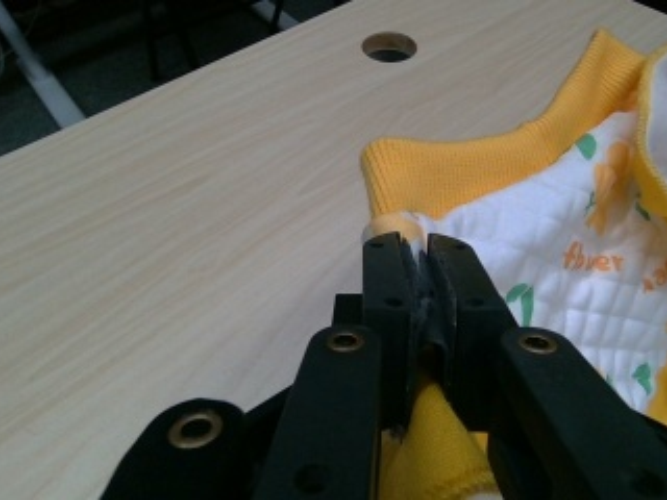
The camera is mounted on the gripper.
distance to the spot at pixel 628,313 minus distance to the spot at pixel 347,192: -16 centimetres
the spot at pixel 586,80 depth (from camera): 14 centimetres
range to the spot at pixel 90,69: 152 centimetres
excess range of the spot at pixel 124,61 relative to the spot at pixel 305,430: 149 centimetres
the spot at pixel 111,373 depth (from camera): 24 centimetres
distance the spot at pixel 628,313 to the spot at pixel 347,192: 19 centimetres
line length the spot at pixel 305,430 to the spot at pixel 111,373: 22 centimetres
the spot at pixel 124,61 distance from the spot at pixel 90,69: 10 centimetres
